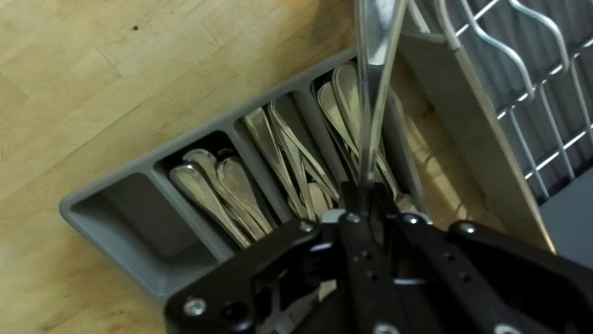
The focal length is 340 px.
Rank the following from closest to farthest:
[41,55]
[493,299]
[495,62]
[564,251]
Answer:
1. [493,299]
2. [41,55]
3. [495,62]
4. [564,251]

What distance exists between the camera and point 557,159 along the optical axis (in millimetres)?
334

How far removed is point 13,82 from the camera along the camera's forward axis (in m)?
0.234

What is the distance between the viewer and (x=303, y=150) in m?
0.289

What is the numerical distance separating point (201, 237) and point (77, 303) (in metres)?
0.165

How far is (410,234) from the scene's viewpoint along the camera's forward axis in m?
0.117

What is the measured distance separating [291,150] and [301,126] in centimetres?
2.2

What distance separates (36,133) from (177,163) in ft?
0.346

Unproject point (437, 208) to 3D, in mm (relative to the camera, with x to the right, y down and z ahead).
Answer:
(158, 46, 388)

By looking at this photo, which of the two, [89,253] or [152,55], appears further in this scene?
[89,253]

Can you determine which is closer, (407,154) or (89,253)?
(407,154)

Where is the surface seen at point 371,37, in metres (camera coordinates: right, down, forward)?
(0.031, -0.056, 0.146)

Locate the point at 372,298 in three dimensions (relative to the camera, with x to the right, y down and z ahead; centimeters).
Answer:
(1.7, 3.0, 7.9)

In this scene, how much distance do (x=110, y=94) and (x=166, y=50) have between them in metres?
0.054

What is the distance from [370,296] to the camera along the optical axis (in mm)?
80

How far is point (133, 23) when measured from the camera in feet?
0.774

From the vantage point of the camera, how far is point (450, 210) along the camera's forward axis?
394mm

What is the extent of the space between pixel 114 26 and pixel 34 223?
17.8cm

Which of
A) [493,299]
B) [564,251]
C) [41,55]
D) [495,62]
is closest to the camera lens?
[493,299]

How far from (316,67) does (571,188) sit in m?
0.293

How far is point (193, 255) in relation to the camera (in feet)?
1.039

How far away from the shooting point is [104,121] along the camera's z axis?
261mm

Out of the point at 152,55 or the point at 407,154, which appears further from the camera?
the point at 407,154
